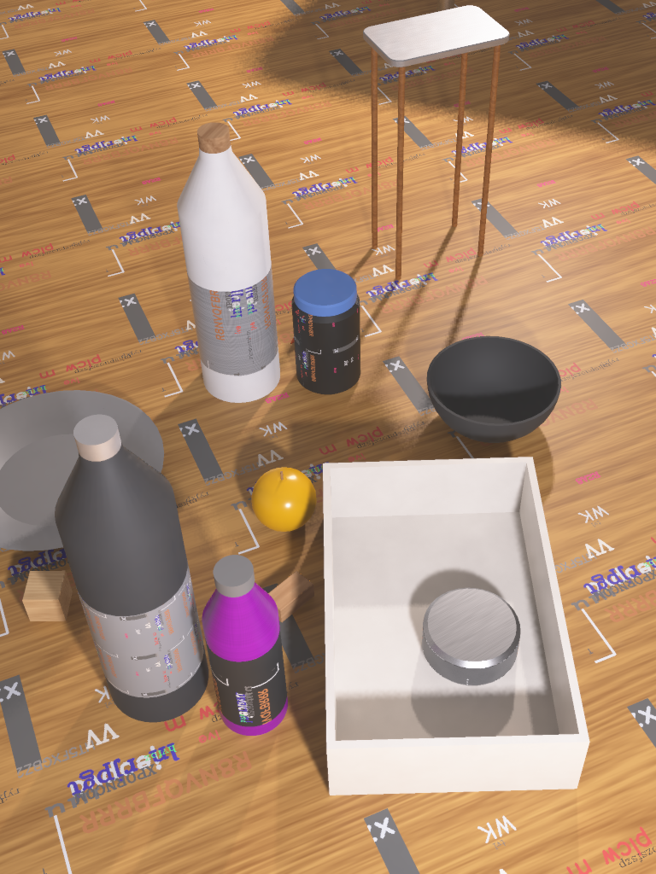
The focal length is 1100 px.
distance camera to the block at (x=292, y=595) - 100.6 centimetres.
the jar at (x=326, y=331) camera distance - 115.1 centimetres.
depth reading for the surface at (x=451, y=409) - 118.8 centimetres.
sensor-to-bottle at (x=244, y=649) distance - 83.7 centimetres.
